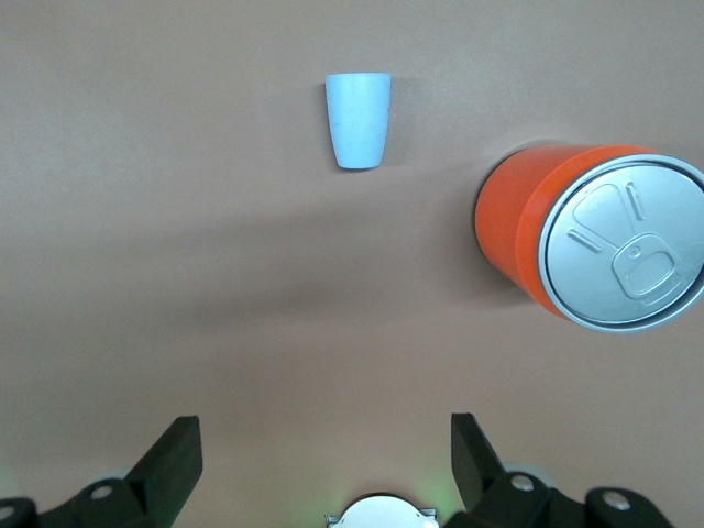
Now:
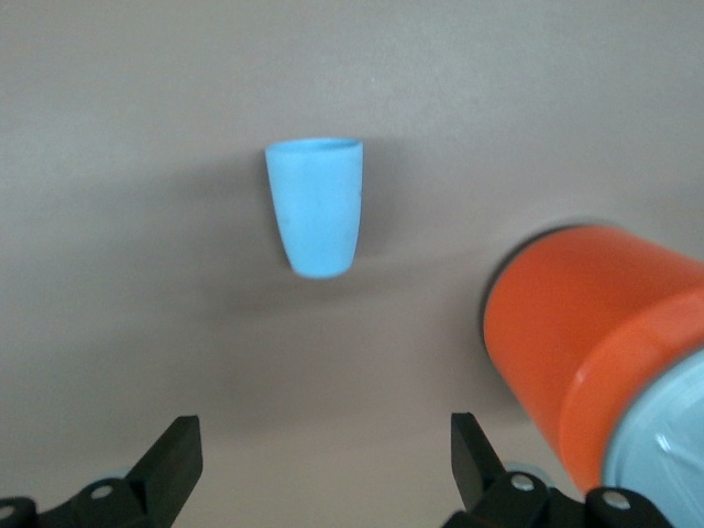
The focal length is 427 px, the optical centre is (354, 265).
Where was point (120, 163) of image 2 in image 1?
[221, 90]
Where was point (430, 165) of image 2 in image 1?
[437, 98]
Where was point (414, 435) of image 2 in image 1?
[421, 313]
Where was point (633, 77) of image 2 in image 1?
[582, 37]
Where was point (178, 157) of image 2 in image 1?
[262, 88]
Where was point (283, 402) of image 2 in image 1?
[322, 280]
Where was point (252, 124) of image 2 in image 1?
[314, 65]
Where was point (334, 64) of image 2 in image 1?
[373, 24]
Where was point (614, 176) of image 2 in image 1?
[570, 110]
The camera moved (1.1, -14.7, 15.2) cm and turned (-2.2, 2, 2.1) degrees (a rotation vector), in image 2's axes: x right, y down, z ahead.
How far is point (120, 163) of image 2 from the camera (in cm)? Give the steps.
Same point in image 1: (221, 90)
Lens distortion: small
Corrected for the turn = (221, 90) rotated by (2.2, -2, -2.1) degrees = (195, 74)
Shift in y = 74 − 163 = -89 px
Pixels from centre = 74 − 265 = -191 px
Depth = (focal length × move down − pixels from centre × move ahead) ÷ shift = (427 × (-14.7) − (-191) × 15.2) ÷ (-89) = (-6276.9 − (-2903.2)) ÷ (-89) = -3373.7 ÷ (-89) = 37.9 cm
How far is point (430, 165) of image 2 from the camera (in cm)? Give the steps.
Same point in image 1: (437, 98)
Lens distortion: small
Corrected for the turn = (437, 98) rotated by (2.2, -2, -2.1) degrees = (416, 77)
Shift in y = 77 − 165 = -88 px
Pixels from centre = 77 − 265 = -188 px
Depth = (focal length × move down − pixels from centre × move ahead) ÷ shift = (427 × (-14.7) − (-188) × 15.2) ÷ (-88) = (-6276.9 − (-2857.6)) ÷ (-88) = -3419.3 ÷ (-88) = 38.9 cm
